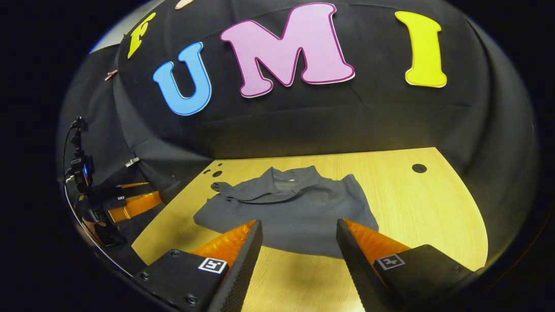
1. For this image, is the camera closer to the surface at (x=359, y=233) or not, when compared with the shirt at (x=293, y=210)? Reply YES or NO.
YES
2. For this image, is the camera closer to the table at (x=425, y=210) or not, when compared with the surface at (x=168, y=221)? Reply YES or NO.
YES
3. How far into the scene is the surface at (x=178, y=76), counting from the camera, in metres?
roughly 0.45 m
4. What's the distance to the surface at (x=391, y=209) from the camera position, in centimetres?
roughly 33 cm
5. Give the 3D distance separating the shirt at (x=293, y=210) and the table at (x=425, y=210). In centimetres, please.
roughly 38 cm
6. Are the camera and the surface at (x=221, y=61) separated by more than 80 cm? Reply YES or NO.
NO
